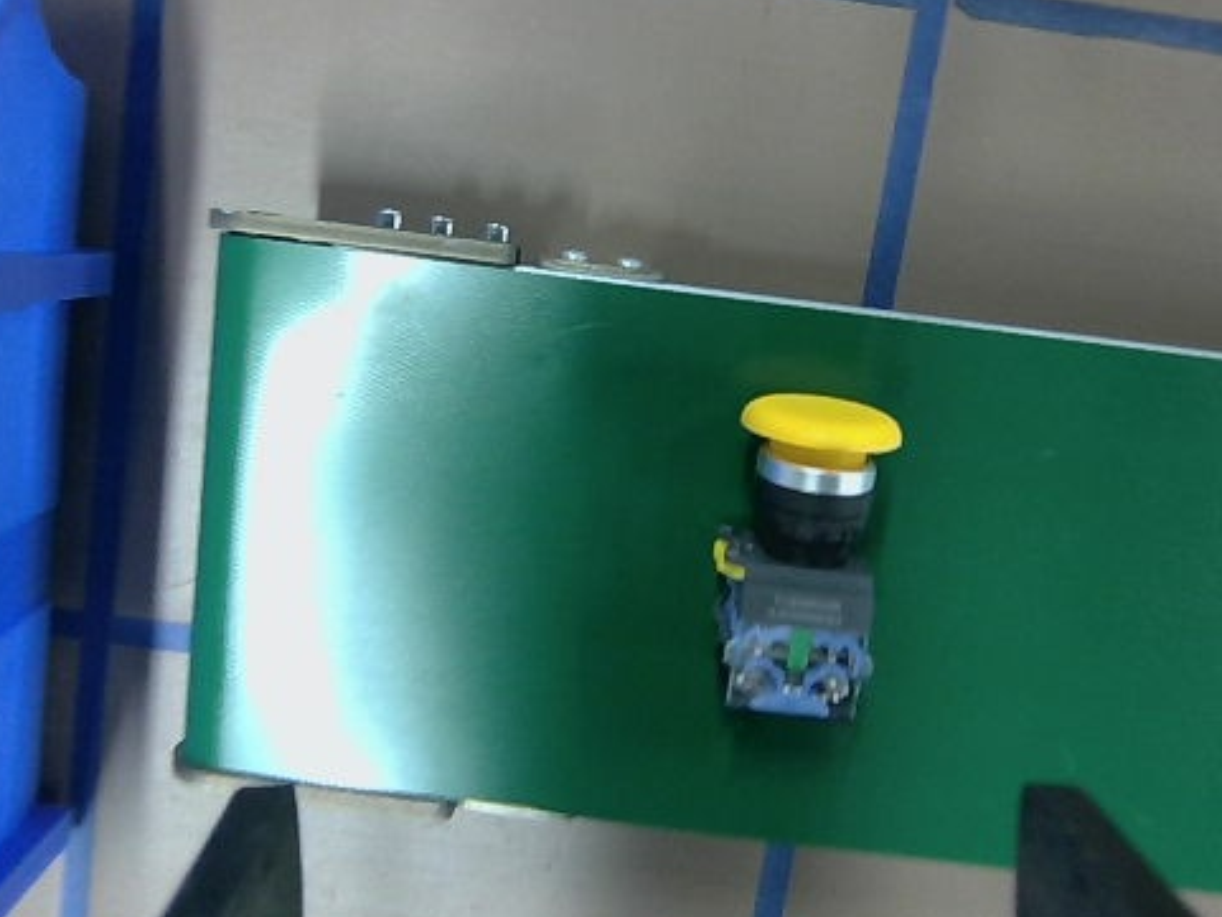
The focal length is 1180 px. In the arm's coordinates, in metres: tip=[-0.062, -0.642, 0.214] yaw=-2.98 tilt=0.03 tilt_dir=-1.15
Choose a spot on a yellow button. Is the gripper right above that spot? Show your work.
Yellow button: pixel (811, 430)
Spot straight below the gripper: (633, 548)
Offset right in the picture ≈ 0.045 m
Offset up in the picture ≈ 0.033 m
Picture right, in the arm's axes = (cos(yaw), sin(yaw)) = (cos(-2.98), sin(-2.98)) = (-0.987, -0.161)
Picture up, in the arm's axes = (-sin(yaw), cos(yaw)) = (0.161, -0.987)
Move = offset right × picture right + offset up × picture up = 0.045 × (-0.987, -0.161) + 0.033 × (0.161, -0.987) = (-0.039, -0.040) m
New position = tip + move = (-0.062, -0.642) + (-0.039, -0.040) = (-0.101, -0.682) m
Length of the move = √((-0.039)² + (-0.040)²) = 0.056 m
Lined up (within 0.02 m)? 0.056 ≥ 0.02, so no
